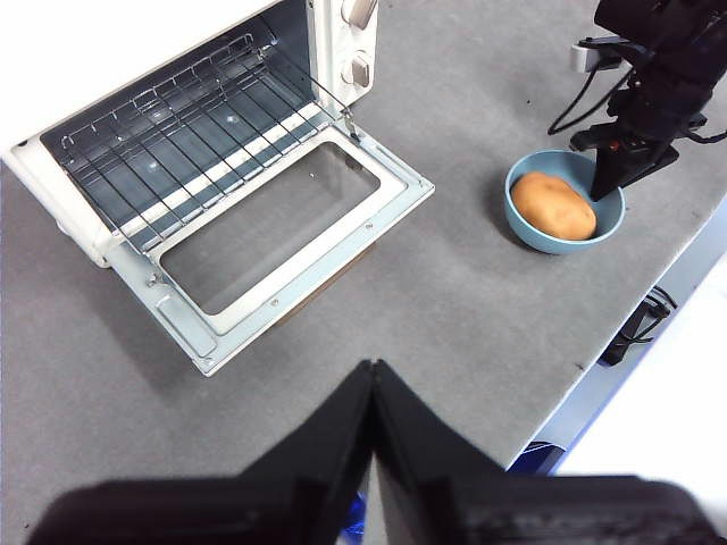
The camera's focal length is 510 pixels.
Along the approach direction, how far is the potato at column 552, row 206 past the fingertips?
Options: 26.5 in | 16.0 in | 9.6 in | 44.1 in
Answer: 16.0 in
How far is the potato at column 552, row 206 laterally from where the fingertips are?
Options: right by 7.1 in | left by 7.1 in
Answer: right by 7.1 in
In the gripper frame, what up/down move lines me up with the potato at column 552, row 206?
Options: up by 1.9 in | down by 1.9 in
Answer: down by 1.9 in
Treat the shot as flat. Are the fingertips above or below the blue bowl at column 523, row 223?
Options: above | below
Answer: below
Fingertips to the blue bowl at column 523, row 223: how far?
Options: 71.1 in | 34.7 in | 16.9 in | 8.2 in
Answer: 16.9 in
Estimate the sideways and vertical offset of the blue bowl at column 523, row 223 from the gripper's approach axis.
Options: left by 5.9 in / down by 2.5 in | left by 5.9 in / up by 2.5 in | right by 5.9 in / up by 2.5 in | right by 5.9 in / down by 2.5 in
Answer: right by 5.9 in / down by 2.5 in
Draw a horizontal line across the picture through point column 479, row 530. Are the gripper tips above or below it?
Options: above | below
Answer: above
